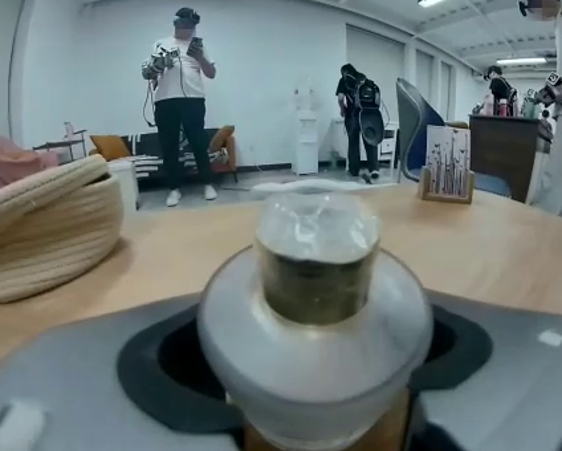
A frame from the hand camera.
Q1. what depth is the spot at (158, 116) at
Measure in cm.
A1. 139.6 cm

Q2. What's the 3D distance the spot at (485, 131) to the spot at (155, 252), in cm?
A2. 163.1 cm

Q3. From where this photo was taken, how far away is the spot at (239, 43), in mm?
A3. 2108 mm

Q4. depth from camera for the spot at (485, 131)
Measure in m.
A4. 0.772 m

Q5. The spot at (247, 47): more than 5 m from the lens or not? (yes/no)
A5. No

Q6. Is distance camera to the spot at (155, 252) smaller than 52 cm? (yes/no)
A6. Yes

